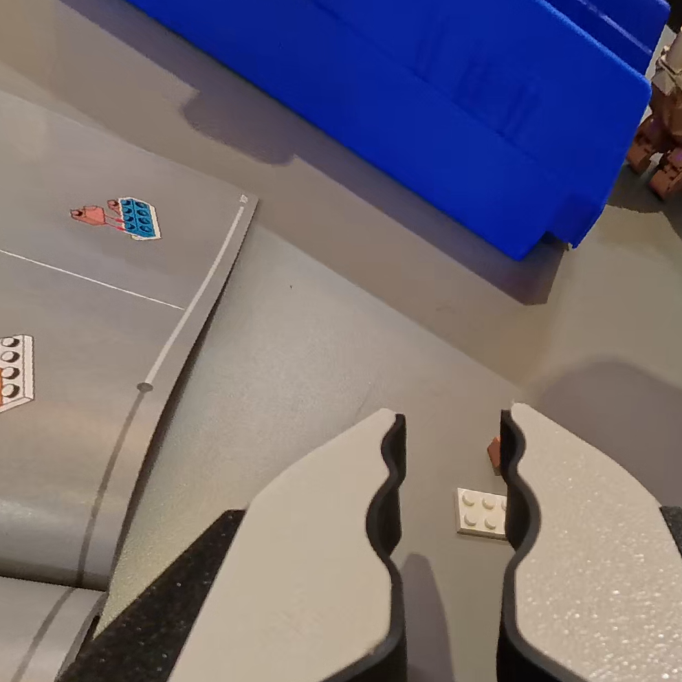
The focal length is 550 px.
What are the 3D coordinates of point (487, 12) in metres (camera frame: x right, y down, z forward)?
(0.063, -0.125, 0.244)

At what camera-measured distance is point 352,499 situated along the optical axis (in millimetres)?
94

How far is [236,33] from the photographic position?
31.4 centimetres

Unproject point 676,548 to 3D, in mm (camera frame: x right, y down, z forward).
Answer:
(51, 32, 72)

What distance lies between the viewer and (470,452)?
0.20m

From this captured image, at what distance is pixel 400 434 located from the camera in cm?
11.9

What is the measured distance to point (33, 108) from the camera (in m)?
0.26

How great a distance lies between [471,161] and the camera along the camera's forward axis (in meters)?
0.29

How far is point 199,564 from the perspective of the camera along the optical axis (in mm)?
84

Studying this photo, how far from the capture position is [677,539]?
7.3 cm

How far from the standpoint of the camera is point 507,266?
0.30 metres
